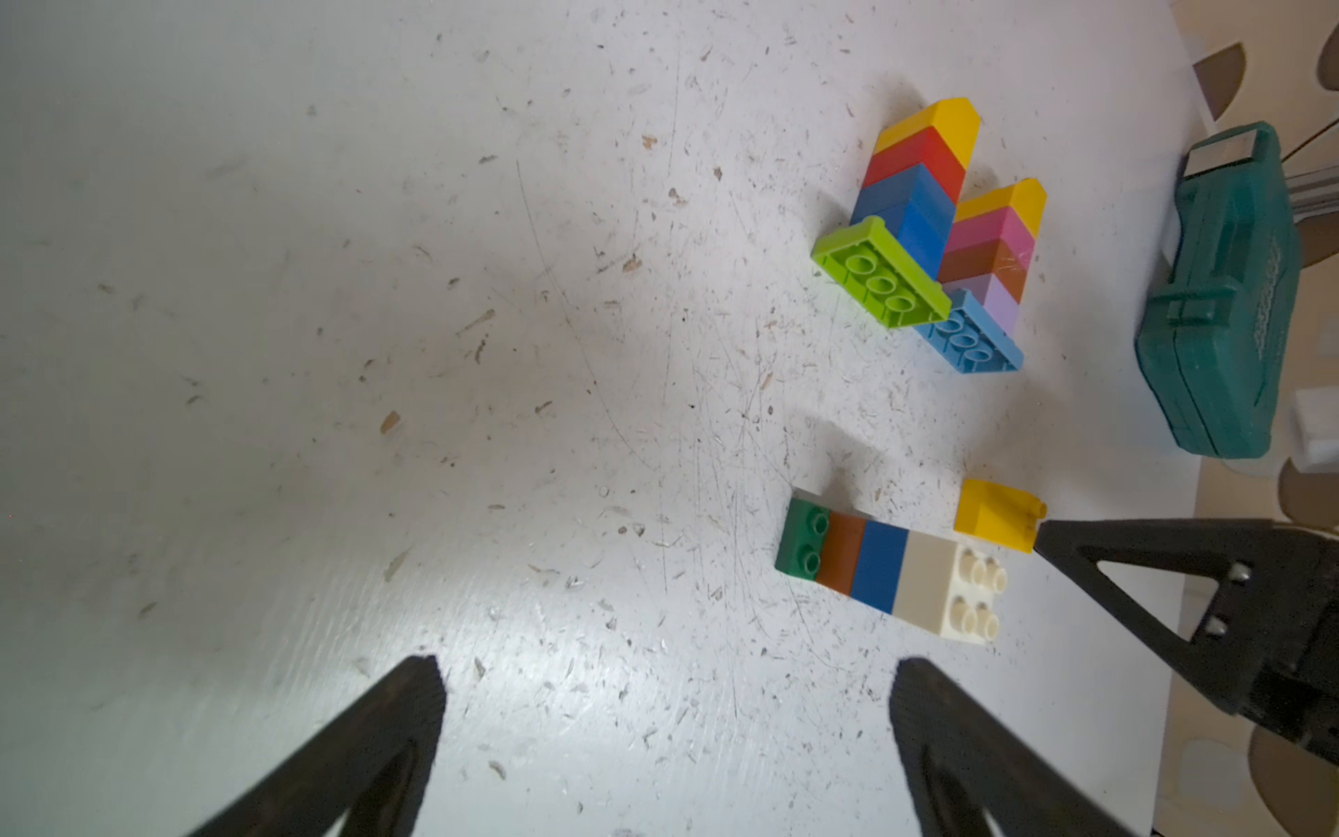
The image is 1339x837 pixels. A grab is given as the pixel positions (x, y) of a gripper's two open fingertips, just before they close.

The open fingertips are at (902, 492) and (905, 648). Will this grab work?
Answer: Yes

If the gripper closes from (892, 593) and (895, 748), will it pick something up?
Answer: No

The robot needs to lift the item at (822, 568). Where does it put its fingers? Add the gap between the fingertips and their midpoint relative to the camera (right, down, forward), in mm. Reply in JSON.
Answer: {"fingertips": [[876, 640], [907, 502]], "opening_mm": 53, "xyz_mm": [91, 57, 188]}

